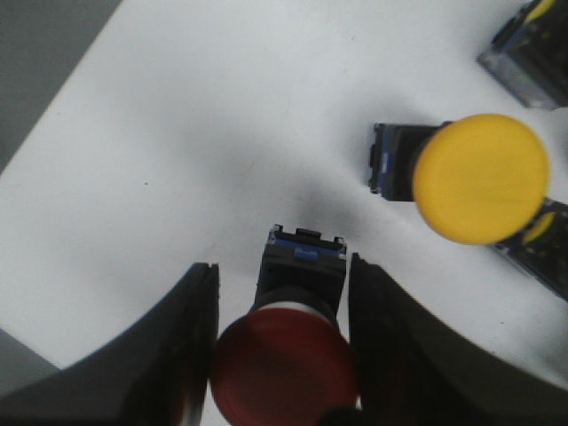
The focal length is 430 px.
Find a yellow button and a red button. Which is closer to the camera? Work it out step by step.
Yellow button: pixel (480, 182), depth ≈ 12.5 cm
Red button: pixel (282, 368), depth ≈ 10.5 cm
Comparison: 10.5 < 12.5
Closer: red button
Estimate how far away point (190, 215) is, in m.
0.202
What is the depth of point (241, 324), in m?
0.108
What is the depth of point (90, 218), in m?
0.201
